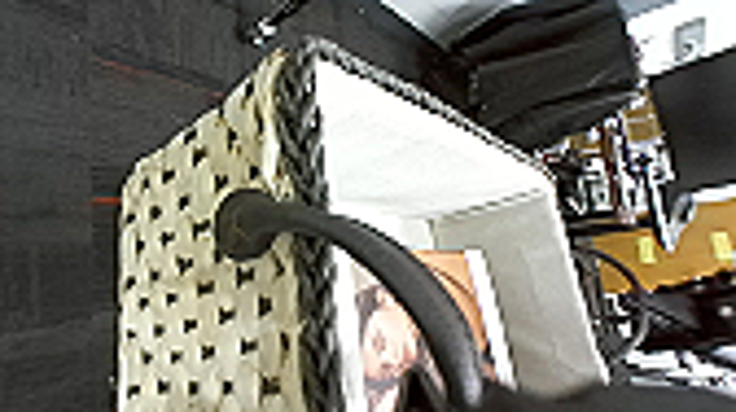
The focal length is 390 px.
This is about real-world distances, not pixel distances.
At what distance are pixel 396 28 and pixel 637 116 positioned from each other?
1304 mm

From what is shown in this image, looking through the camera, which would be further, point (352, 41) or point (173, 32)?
point (352, 41)

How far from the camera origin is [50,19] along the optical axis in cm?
79.1

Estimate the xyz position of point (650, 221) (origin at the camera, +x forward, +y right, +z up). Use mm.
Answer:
(2220, 1634, -26)

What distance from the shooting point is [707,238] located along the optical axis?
3898mm

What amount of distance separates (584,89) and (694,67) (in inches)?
33.54

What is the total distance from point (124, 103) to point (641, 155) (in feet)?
7.191

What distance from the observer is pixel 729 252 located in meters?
3.775

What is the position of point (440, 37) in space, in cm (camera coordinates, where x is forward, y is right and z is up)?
(194.7, 38.4, 89.2)

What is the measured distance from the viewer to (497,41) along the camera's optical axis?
5.098 ft

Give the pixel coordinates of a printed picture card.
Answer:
(405, 330)

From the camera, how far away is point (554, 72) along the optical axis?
139.3 centimetres

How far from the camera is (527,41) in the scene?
1.490m

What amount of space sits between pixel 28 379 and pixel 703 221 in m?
5.165

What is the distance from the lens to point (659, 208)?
2231mm

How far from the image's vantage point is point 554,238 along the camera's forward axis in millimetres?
398

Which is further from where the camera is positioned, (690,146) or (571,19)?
(690,146)

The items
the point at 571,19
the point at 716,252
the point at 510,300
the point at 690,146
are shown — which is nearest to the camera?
the point at 510,300
